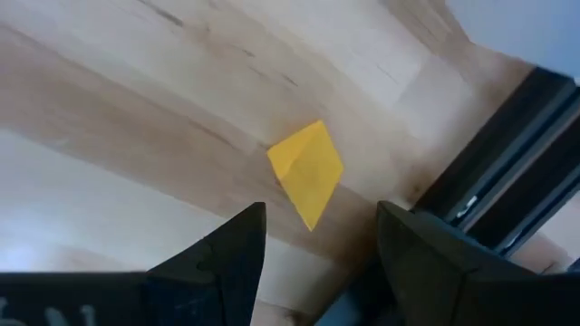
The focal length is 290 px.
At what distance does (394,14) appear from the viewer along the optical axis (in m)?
0.13

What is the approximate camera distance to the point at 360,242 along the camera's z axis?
18.4 cm

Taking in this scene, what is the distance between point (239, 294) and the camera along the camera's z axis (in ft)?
0.26

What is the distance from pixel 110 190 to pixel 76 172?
0.01 meters

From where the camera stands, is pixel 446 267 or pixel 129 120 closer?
pixel 446 267

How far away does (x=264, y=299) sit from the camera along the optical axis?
0.18 meters

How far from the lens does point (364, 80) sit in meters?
0.14

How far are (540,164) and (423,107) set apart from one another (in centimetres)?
8.5

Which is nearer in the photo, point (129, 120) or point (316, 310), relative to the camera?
point (129, 120)

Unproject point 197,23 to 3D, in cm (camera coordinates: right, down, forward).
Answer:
(-3.7, -5.3, 11.1)

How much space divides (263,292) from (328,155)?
9.6 centimetres

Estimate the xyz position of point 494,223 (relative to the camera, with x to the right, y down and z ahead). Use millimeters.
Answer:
(126, 37, 184)

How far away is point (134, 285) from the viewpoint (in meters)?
0.04

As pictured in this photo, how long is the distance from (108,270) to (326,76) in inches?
5.63

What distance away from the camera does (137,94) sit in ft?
0.38

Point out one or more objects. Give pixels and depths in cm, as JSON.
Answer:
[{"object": "small yellow block", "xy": [307, 172], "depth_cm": 14.8}]

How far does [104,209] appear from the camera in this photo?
0.436 ft

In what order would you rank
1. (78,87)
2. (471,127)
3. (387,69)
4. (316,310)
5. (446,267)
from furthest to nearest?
(316,310) → (471,127) → (387,69) → (78,87) → (446,267)
